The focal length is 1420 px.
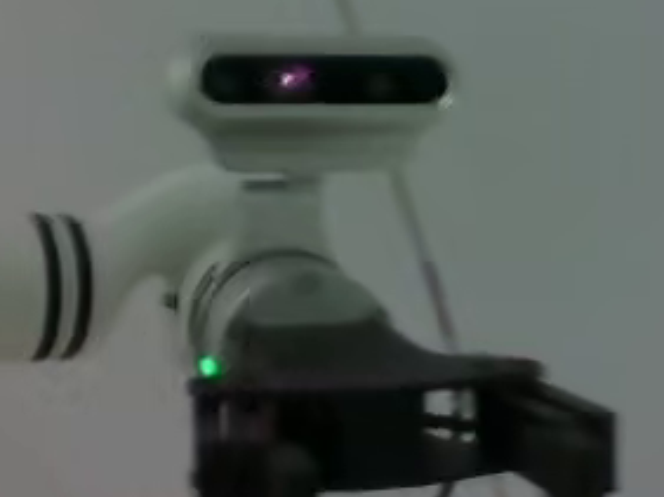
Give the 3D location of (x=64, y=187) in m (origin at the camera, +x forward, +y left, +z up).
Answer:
(0.796, 0.147, 0.034)

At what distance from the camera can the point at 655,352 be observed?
2.652ft

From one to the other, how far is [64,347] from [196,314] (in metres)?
0.05

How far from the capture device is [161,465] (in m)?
0.80

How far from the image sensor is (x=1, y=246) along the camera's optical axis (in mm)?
518

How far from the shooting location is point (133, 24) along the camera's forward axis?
2.589ft

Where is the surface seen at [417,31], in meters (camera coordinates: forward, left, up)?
(0.791, -0.048, 0.121)

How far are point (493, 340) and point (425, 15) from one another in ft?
0.61

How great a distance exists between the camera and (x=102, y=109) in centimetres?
79.3

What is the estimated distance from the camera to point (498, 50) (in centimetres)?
79.3

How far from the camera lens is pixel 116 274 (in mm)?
543

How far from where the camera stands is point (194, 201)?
1.771ft

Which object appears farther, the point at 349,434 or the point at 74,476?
the point at 74,476

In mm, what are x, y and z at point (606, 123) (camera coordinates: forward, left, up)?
(798, -155, 70)

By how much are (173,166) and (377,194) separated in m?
0.12

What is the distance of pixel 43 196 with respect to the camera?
0.80 metres

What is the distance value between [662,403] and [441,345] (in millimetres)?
131

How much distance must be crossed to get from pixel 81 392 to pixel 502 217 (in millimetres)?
251

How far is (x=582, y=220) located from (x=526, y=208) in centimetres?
3.3

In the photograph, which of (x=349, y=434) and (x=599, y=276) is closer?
(x=349, y=434)
